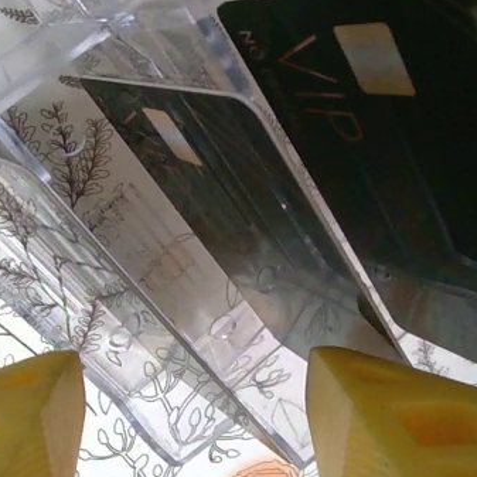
Which side would I find the credit cards at 440,136 on relative to my fingers, left or right? Right, I think.
